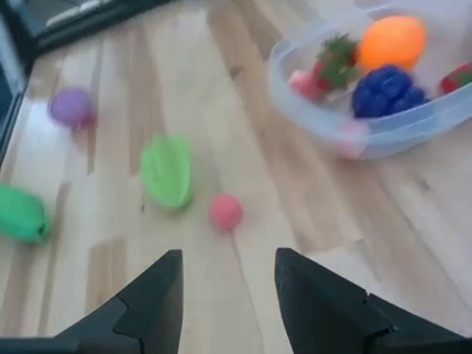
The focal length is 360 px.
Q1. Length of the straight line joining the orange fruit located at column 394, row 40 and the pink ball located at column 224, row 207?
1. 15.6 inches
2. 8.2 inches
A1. 2.

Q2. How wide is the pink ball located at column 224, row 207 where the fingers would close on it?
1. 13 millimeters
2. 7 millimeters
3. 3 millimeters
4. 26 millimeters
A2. 4.

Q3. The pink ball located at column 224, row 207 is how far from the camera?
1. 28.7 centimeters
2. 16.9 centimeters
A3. 1.

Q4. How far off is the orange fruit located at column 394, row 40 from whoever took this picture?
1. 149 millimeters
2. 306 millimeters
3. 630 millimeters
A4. 2.

